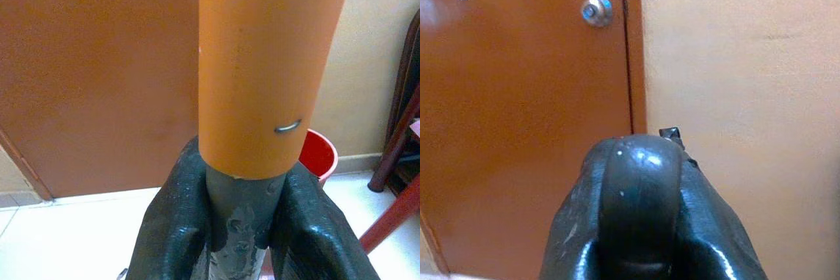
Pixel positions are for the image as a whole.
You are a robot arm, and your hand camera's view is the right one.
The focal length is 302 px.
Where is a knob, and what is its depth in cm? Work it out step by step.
Pixel: (596, 10)
Endpoints: (581, 11), (611, 11)
Size in the image = 611 - 581 = 30 px
True size: about 6.2 cm
Depth = focal length * true size / size in the image = 302 * 6.2 / 30 = 62.4 cm
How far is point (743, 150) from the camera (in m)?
0.649
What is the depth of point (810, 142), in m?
0.607
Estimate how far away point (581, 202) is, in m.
0.067
